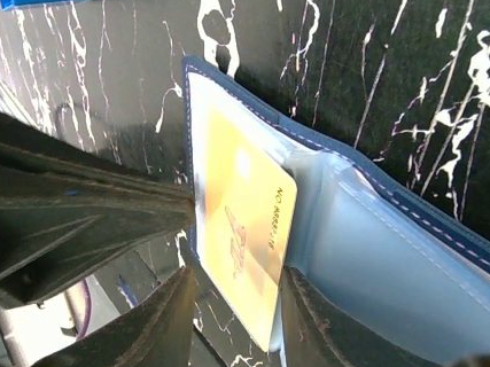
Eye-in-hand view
Between the card holder seen at [395, 262] and the image centre, which has the larger pixel x-coordinate, the centre or the object?
Answer:
the object
Would tapping the card holder seen at [395, 262] from the left move it closer to the middle of the image?
Answer:
no
